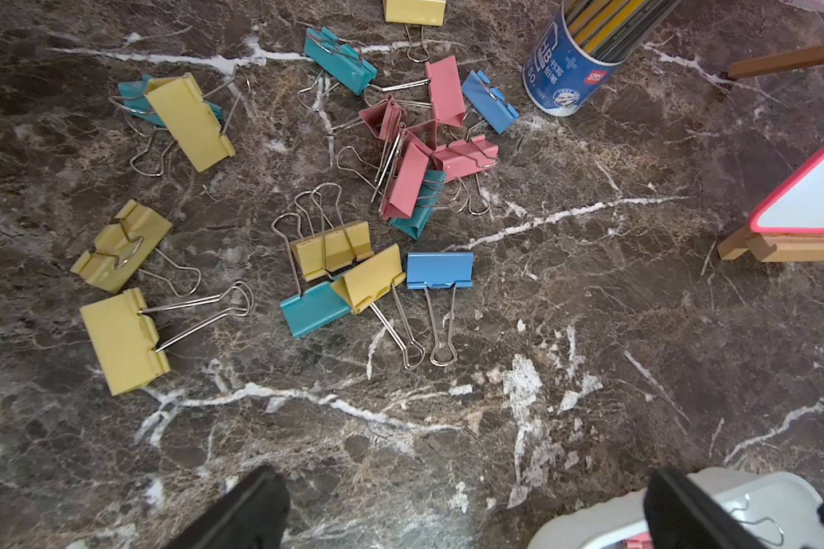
Centering the claw on the blue clip at 487,99 means moving it 0.7 inches right and 2.4 inches up.
Counting only the direction the gripper points, the blue clip at 487,99 is ahead of the jaw tips by 11.5 inches.
The yellow clip at 174,96 lies roughly 10.2 inches from the fingertips.
To grasp the pink clip at 445,89, the jaws have to slide left.
In the gripper frame, the vertical correction needed to align with the pink clip at 445,89 is 2.7 inches up.
